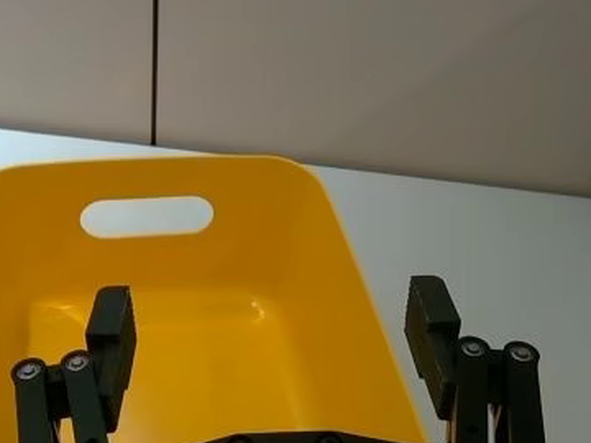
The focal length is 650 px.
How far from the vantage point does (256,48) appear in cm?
49.3

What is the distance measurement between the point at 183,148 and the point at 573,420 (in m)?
0.368

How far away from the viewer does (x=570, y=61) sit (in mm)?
514

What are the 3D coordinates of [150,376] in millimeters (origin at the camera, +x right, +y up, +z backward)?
(-90, -96, -394)

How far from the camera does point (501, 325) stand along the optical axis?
0.489m

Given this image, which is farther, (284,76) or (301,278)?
(284,76)

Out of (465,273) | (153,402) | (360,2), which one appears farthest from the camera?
(465,273)

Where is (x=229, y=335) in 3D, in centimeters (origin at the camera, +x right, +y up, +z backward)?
(-4.5, -7.6, -42.9)

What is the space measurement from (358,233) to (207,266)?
0.144m

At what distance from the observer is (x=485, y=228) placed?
1.845ft

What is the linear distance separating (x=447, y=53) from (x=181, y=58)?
0.672 ft

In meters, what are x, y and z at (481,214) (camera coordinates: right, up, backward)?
(0.162, 0.006, -0.575)

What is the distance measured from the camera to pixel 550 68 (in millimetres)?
518

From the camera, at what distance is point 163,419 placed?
0.377 meters

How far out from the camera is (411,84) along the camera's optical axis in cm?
52.4

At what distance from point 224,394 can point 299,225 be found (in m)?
0.115

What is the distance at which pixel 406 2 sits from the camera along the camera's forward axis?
0.470 meters

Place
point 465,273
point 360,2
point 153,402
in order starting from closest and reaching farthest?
point 153,402 < point 360,2 < point 465,273

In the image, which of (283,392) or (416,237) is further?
(416,237)

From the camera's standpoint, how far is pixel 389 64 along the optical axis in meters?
0.508

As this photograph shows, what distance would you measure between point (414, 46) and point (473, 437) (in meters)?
0.402

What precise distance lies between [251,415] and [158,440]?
2.31 inches
